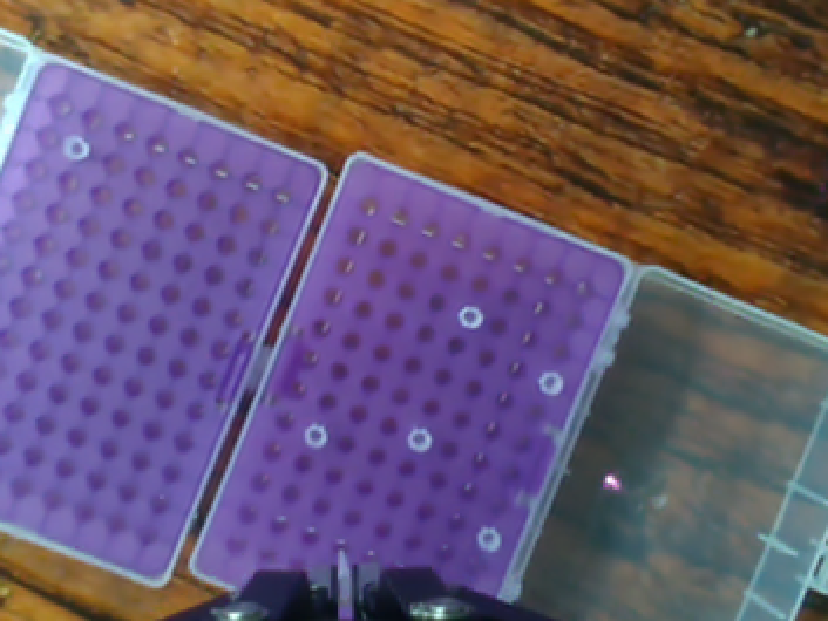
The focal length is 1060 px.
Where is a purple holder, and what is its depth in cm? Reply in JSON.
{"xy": [146, 221], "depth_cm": 27.9}
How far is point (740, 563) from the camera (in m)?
0.327
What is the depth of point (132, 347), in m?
0.279
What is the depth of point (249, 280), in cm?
27.9
